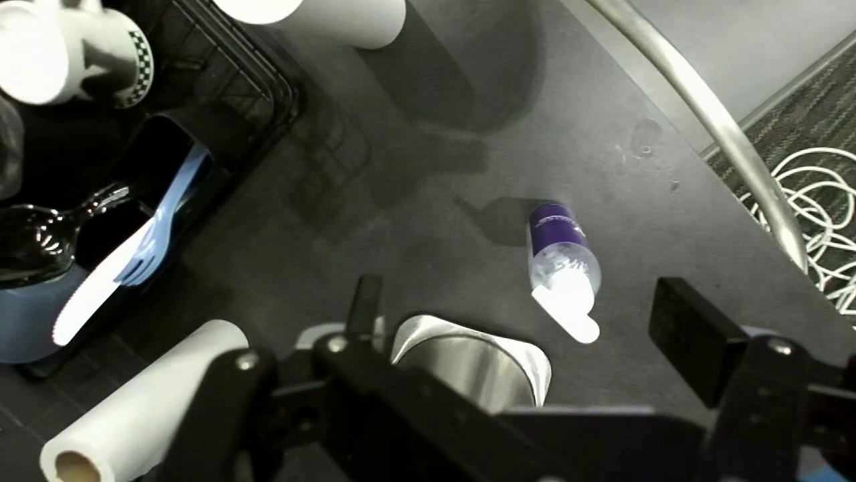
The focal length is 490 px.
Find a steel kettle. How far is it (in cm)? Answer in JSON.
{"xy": [462, 375], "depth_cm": 45.9}
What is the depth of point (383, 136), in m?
0.474
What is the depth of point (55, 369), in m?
0.581
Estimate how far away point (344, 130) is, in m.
0.479
